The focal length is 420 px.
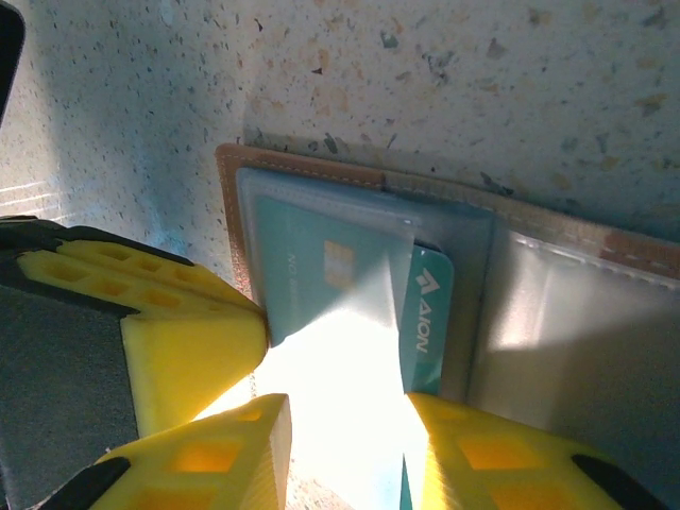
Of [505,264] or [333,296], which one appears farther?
[333,296]

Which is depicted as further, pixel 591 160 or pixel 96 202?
pixel 96 202

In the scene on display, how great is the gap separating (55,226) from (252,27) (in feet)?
0.285

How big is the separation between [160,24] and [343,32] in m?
0.075

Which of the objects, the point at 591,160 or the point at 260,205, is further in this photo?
the point at 260,205

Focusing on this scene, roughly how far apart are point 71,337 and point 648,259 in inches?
4.31

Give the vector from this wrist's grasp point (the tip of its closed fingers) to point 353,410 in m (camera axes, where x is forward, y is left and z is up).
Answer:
(0.020, -0.002, -0.006)

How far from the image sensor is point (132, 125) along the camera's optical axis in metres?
0.165

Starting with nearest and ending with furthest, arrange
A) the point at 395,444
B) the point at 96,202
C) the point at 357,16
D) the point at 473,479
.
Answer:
the point at 473,479 < the point at 357,16 < the point at 395,444 < the point at 96,202

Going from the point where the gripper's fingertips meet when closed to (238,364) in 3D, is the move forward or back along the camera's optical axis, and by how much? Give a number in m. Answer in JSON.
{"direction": "forward", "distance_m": 0.020}

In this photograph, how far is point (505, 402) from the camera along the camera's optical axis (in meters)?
0.085

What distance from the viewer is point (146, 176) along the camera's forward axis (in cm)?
17.3

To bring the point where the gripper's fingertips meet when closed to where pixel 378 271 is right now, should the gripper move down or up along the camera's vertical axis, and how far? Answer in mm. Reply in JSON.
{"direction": "up", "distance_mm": 32}

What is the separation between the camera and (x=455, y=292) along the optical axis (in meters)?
0.080

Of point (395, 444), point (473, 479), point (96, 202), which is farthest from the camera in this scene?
point (96, 202)

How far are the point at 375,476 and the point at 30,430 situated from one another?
8.7 centimetres

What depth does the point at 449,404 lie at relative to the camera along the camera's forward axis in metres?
0.082

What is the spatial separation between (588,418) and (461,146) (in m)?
0.055

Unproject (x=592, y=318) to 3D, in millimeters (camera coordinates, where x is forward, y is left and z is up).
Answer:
(68, -42, -10)

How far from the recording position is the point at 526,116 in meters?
0.067

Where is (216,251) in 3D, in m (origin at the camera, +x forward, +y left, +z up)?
(0.155, 0.047, 0.003)

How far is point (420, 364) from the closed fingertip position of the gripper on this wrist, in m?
0.020

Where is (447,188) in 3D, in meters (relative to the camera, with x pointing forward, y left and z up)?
(0.081, -0.021, 0.014)

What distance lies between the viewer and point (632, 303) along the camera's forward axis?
2.53 inches

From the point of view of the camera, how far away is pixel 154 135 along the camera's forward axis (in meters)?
0.155

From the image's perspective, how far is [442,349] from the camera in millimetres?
83
